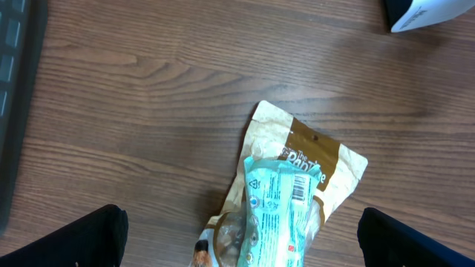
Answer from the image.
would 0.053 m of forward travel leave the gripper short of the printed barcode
yep
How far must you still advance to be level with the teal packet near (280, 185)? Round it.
0.12 m
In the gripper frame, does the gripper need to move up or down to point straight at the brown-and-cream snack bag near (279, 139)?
down
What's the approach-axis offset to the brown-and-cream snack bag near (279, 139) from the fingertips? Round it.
0.16 m
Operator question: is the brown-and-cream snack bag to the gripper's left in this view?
nope
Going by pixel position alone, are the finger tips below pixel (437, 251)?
nope
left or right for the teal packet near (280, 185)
right
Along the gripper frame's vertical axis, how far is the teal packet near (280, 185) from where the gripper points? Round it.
0.08 m down
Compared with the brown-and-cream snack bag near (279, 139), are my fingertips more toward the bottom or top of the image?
bottom
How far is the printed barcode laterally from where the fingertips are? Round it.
0.06 m right
